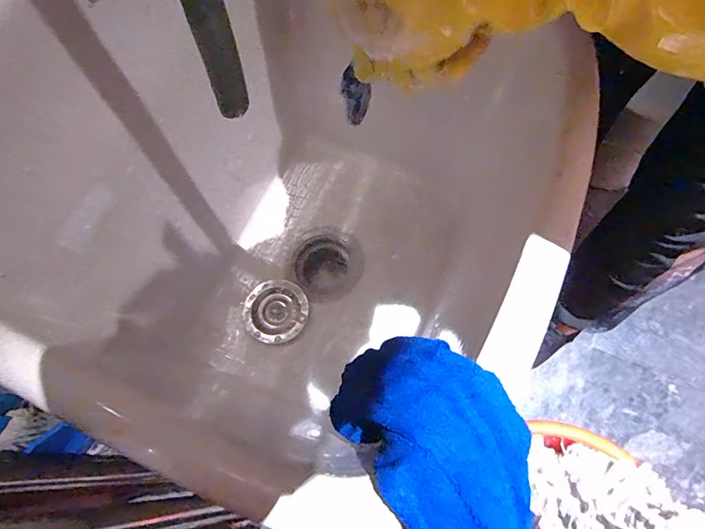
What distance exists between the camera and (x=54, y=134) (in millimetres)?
286

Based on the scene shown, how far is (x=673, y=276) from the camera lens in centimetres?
54.6

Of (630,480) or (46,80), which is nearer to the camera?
(46,80)

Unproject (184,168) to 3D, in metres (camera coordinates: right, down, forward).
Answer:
(-0.168, -0.096, 0.422)

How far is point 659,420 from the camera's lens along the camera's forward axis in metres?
0.785

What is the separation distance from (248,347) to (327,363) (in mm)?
104

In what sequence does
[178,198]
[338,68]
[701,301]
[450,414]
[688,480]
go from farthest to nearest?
[701,301] > [688,480] > [338,68] > [178,198] > [450,414]

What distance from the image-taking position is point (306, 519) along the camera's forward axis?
0.223 m

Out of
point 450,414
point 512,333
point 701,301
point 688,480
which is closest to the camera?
point 450,414

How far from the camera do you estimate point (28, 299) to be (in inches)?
11.79

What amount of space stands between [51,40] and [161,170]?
0.136m

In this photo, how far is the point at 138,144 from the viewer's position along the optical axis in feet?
1.156

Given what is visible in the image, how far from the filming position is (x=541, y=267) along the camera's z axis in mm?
275

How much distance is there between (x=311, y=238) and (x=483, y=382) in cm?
40.8

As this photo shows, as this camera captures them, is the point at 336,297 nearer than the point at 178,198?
No

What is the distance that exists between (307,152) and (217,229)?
0.202 metres

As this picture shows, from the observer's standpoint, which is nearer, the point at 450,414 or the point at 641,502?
the point at 450,414

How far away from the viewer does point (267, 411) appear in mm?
499

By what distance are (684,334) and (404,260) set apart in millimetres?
668

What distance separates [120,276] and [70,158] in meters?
0.119

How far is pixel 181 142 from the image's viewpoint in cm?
40.1

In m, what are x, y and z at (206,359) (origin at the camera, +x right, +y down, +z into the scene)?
(-0.181, 0.118, 0.523)

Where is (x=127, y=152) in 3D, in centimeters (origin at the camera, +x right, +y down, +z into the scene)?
(-18.4, -9.2, 34.5)
